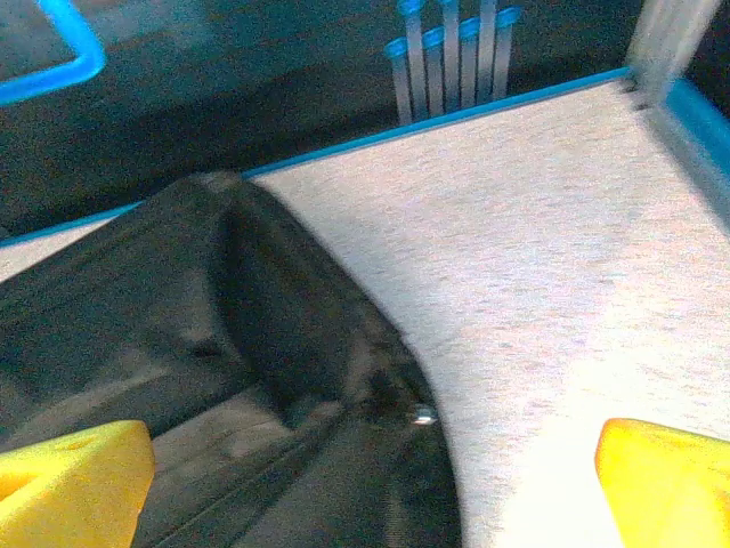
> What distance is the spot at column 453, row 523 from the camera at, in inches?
It's roughly 9.6 in from the lens.
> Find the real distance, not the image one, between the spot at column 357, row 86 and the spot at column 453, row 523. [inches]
Estimated: 15.9 in.
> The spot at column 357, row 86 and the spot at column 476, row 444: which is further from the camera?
The more distant is the spot at column 357, row 86.
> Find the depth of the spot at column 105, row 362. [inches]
The spot at column 105, row 362 sits about 12.2 in away.
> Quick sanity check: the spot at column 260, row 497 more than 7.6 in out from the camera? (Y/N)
Y
